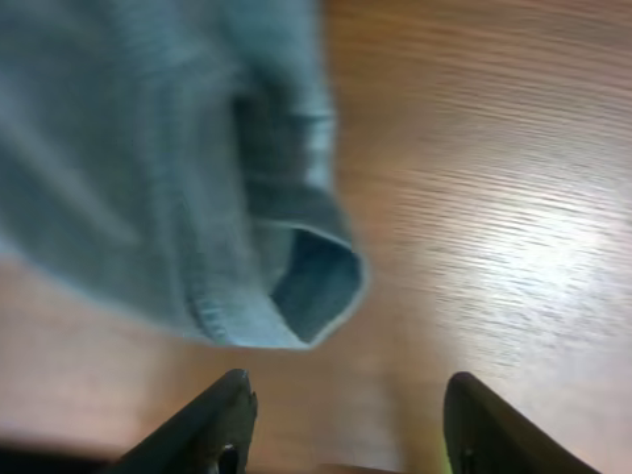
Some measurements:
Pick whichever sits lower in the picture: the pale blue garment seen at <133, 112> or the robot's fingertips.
The robot's fingertips
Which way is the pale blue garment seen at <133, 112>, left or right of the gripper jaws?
Left
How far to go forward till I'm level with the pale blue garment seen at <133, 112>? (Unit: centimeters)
Approx. 7.8 cm
